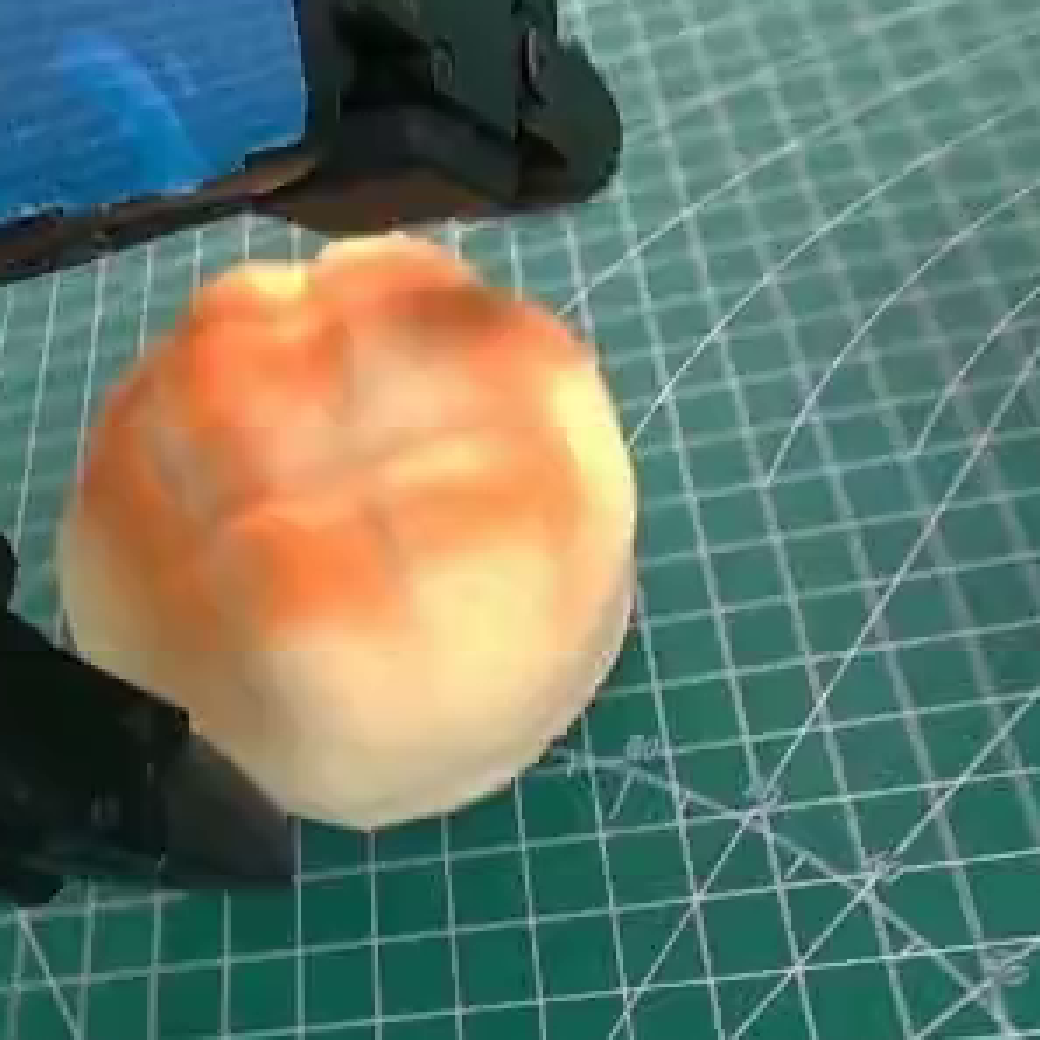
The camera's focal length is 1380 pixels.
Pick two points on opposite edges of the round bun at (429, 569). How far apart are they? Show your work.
True size ≈ 6.8 cm
Endpoints: (143, 354), (595, 693)
Apparent size = √((595 − 143)² + (693 − 354)²) = 565 px
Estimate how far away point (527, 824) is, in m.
0.169
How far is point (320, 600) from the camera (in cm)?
14.7
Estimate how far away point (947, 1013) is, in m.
0.143
